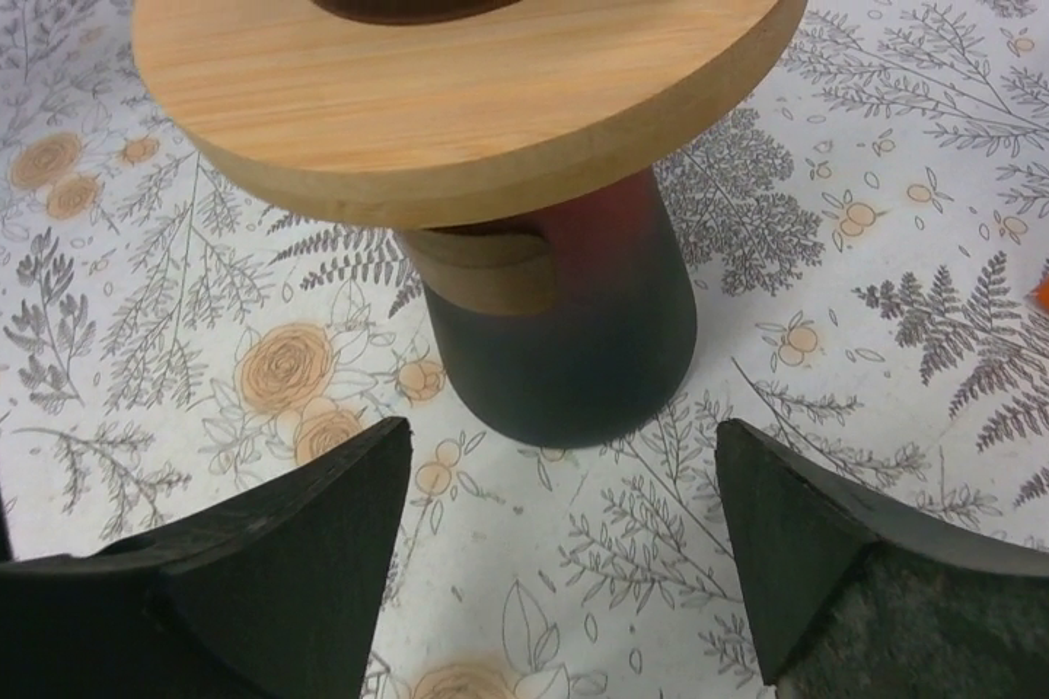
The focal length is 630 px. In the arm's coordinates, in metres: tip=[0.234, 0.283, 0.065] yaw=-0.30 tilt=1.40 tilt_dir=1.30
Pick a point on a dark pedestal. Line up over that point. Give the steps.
Dark pedestal: at (566, 350)
Going straight down, the gripper lands at: (560, 434)
Offset right in the image: about -0.001 m
Offset up in the image: about 0.029 m
Image right, in the arm's axes = (cos(yaw), sin(yaw)) = (cos(-0.30), sin(-0.30)) = (0.955, -0.296)
Image up, in the arm's axes = (-sin(yaw), cos(yaw)) = (0.296, 0.955)
Move = offset right * image right + offset up * image up = -0.001 * (0.955, -0.296) + 0.029 * (0.296, 0.955) = (0.008, 0.028) m
Goal = tip + move = (0.234, 0.283) + (0.008, 0.028) = (0.242, 0.311) m
Length of the move = sqrt(0.008^2 + 0.028^2) = 0.029 m
Lined up already (within 0.02 m)? 0.029 >= 0.02, so no
